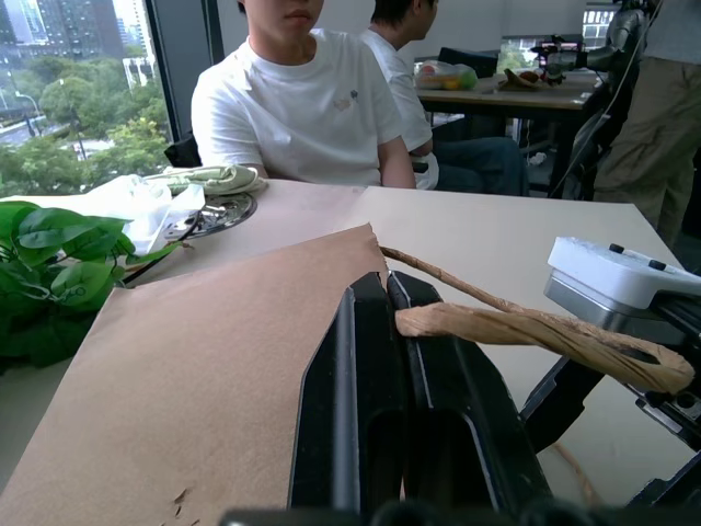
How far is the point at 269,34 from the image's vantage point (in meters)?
0.797

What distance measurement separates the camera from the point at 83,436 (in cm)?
12.7

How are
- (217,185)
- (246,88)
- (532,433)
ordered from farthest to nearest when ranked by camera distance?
1. (246,88)
2. (217,185)
3. (532,433)

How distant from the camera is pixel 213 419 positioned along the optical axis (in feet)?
0.386

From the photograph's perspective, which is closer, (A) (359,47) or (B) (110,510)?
(B) (110,510)

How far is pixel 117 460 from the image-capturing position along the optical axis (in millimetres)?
118

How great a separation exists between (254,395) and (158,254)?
39.4 centimetres

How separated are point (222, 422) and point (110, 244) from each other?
36.3 cm

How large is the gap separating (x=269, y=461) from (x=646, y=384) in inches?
3.13

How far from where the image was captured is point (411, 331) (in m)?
0.069

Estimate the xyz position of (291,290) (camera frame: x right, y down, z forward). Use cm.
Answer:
(-2.0, 0.8, 14.7)

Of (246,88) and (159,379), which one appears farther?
(246,88)

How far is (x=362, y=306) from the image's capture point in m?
0.074

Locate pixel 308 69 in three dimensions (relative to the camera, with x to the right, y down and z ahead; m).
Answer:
(-0.085, -0.386, 0.837)

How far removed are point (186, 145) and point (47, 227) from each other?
18.64 inches

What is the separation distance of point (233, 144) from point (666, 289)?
79.4 centimetres

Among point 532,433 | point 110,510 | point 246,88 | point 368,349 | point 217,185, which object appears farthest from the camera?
point 246,88

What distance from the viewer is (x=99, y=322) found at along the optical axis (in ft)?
0.578

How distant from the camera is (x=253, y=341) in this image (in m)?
0.134

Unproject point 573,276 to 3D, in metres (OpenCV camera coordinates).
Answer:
(0.076, 0.003, 0.149)

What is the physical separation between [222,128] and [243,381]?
2.528 feet

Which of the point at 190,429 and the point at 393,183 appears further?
the point at 393,183

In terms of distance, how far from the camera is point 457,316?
6.8 cm
